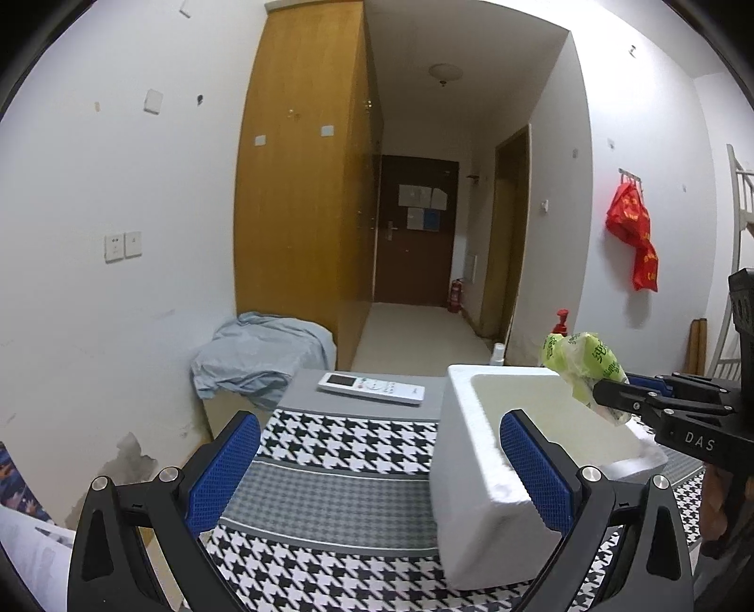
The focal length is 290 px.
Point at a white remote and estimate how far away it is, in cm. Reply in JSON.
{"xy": [339, 383], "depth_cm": 53.1}
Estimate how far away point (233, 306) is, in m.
1.466
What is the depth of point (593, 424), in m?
0.242
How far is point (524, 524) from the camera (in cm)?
13.5
